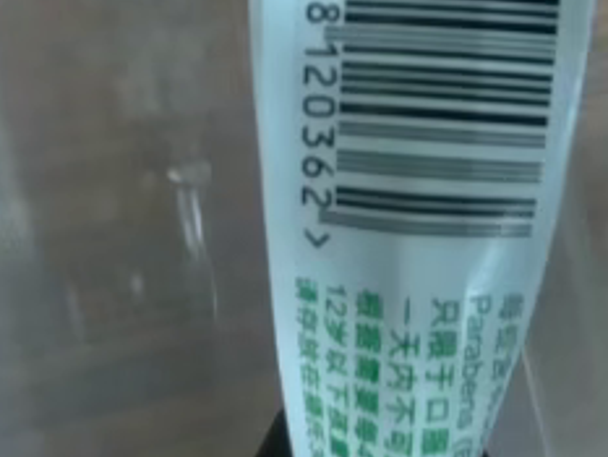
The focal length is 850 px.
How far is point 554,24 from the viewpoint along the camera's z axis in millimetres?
59

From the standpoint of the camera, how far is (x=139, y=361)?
0.247 meters

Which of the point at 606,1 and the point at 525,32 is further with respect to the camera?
the point at 606,1

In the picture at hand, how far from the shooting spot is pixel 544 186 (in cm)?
6.3

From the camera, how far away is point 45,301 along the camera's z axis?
242 mm

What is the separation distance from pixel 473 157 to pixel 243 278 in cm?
19.1

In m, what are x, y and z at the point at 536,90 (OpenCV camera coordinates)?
(0.017, -0.010, 0.061)

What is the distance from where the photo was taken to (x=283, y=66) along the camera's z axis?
62mm

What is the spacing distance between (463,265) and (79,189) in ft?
0.634

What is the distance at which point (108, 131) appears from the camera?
0.797ft

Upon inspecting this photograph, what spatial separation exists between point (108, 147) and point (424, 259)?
0.191 meters

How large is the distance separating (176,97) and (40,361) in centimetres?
8.1

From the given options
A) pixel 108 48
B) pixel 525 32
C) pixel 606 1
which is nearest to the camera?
pixel 525 32

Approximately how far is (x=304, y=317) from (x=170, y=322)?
0.185 meters

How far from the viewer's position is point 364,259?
2.57 inches

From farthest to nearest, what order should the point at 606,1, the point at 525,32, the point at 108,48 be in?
1. the point at 606,1
2. the point at 108,48
3. the point at 525,32

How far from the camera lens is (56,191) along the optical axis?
0.792ft

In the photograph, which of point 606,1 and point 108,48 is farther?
point 606,1

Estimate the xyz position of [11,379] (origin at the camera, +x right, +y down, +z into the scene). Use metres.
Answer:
(-0.078, 0.040, 0.241)

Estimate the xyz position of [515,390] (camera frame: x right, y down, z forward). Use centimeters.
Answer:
(6.7, 5.0, 26.6)

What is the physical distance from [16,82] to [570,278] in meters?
0.176

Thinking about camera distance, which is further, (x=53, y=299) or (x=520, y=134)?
(x=53, y=299)

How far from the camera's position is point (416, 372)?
2.61 inches
